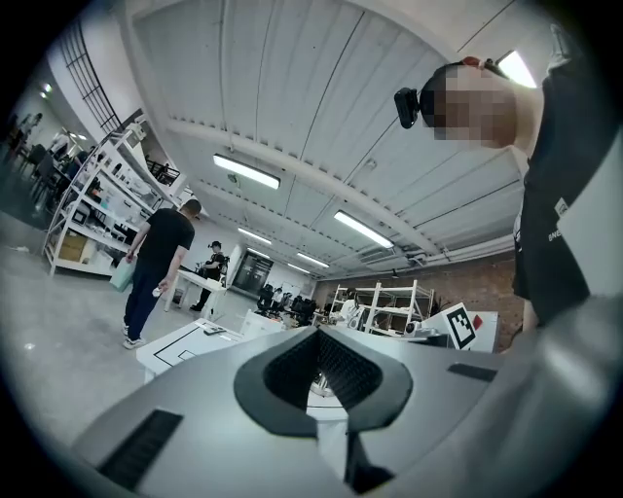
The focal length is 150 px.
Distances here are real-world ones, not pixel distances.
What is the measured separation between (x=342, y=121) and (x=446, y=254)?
256.9 centimetres

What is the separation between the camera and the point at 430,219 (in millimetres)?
2064

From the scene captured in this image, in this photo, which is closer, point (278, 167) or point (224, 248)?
point (278, 167)

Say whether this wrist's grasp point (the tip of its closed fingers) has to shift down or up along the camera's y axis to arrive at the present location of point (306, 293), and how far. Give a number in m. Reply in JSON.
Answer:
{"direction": "down", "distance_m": 1.494}

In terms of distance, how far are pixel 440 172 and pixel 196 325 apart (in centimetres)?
265.7

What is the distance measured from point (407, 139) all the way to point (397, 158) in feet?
0.861

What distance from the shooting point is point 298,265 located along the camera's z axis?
5.146 meters

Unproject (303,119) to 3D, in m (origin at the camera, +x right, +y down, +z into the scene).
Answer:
(-0.130, -1.534, 1.357)

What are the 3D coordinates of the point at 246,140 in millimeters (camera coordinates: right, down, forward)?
(-1005, -1654, 1766)

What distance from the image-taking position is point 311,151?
1760 mm

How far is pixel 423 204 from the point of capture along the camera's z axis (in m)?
1.873

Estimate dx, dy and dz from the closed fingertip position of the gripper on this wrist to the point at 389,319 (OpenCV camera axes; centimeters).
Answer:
(167.6, 147.1, 279.8)

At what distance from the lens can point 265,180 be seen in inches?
80.20

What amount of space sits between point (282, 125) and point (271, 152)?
438mm

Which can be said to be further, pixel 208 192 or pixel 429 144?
pixel 208 192

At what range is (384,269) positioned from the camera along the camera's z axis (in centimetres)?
382.6

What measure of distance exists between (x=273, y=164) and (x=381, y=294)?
3550 mm

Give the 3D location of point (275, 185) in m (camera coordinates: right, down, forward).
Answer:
(-0.583, -1.007, 2.080)

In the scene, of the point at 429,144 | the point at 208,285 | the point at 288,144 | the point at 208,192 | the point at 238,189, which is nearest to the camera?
the point at 429,144

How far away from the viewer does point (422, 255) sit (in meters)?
2.482

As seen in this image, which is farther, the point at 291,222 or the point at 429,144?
the point at 291,222

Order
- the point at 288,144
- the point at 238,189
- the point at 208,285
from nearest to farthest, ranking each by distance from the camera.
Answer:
the point at 288,144
the point at 208,285
the point at 238,189

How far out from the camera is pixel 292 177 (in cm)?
234.7

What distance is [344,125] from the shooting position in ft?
4.295

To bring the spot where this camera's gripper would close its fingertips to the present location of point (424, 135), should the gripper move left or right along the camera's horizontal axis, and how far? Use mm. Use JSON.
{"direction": "right", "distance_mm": 1120}

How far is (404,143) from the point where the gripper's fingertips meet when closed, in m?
1.933

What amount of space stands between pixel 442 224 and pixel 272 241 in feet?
15.091
